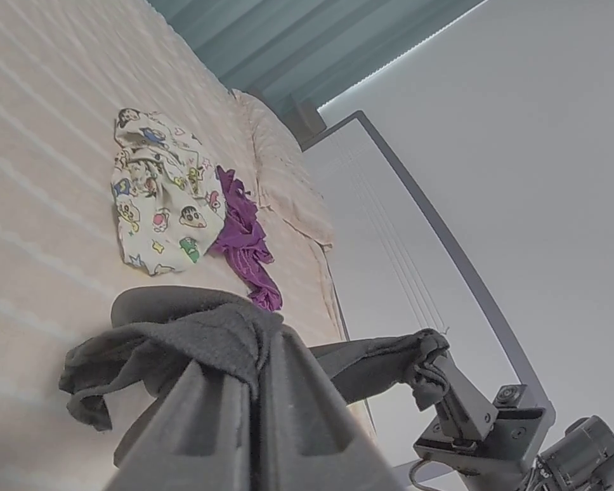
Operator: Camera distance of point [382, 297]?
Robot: 108.0 cm
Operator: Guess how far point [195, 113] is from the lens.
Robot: 88.4 cm
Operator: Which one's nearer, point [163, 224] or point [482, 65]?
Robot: point [163, 224]
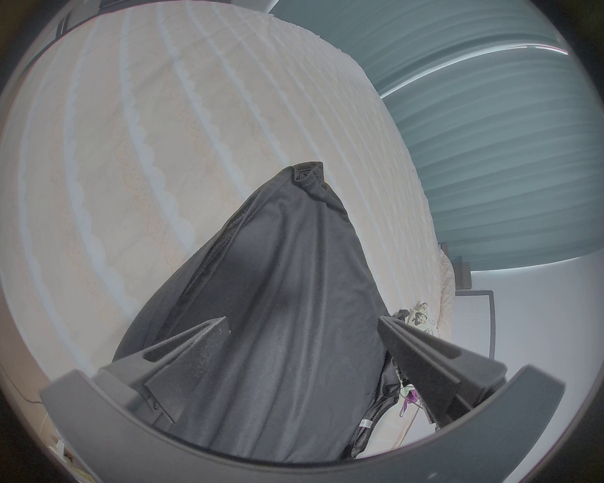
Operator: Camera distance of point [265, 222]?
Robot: 17.9 cm
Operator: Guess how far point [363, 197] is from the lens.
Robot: 33.0 cm
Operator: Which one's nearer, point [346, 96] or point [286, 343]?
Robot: point [286, 343]
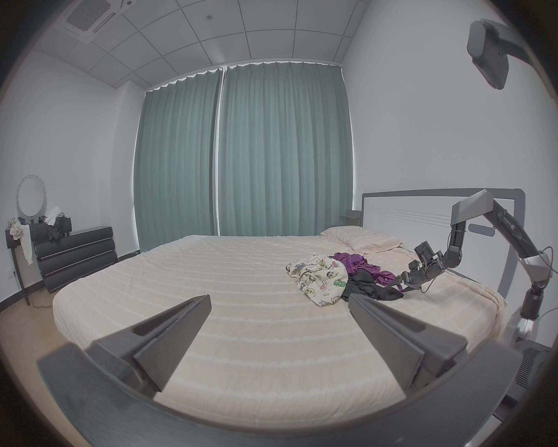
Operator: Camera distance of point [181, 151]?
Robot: 179.2 cm
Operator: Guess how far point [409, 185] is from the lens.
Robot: 87.5 cm
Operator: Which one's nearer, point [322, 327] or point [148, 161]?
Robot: point [322, 327]
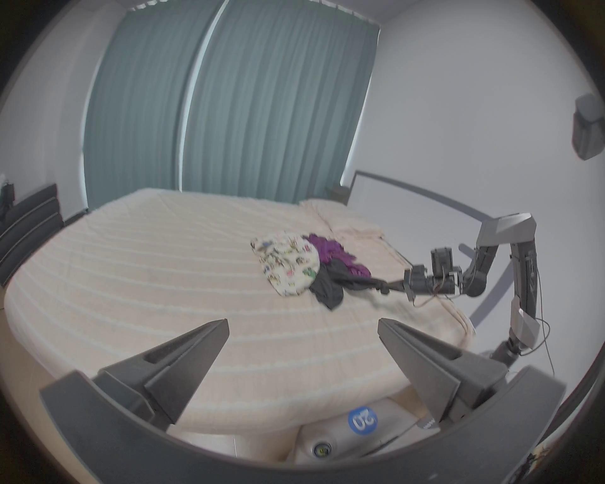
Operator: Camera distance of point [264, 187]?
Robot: 170.3 cm
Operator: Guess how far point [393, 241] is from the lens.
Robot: 101.5 cm
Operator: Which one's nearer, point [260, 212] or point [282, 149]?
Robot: point [260, 212]
